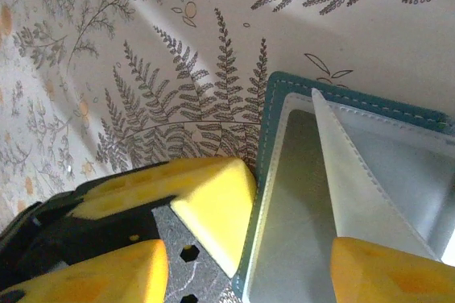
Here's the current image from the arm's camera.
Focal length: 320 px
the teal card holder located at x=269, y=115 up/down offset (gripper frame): 2.7 cm up
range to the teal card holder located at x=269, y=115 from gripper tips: 5.2 cm
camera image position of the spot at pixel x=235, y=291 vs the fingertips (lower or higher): lower
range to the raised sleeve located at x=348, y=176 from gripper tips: 3.8 cm
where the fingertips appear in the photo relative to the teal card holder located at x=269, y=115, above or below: below
